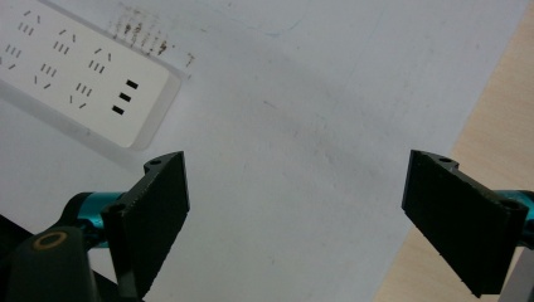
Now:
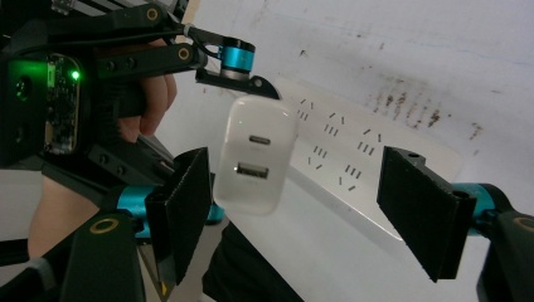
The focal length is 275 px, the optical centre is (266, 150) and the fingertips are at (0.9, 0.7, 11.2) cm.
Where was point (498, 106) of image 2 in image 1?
[204, 41]
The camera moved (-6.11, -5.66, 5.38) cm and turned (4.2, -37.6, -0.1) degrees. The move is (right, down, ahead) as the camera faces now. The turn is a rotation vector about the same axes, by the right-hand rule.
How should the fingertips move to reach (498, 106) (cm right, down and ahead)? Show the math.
In image 1: (204, 41)
Lens distortion: small
Corrected for the turn = (204, 41) rotated by (-4.2, 37.6, 0.1) degrees = (393, 57)
Disparity in x = 393 − 498 = -105 px
Pixels from centre = 393 − 266 = 127 px
Depth = (focal length × move right − pixels from centre × move ahead) ÷ disparity = (275 × (-6.11) − 127 × 5.38) ÷ (-105) = (-1680.25 − 683.26) ÷ (-105) = -2363.51 ÷ (-105) = 22.5 cm
Right of the camera ≈ 19.2 cm
Down from the camera ≈ -3.7 cm
From the fingertips = (right, down, depth) − fingertips = (19.2, -3.7, 22.5) − (0.9, 0.7, 11.2) = (18.3, -4.4, 11.3) cm
Between the fingers? no
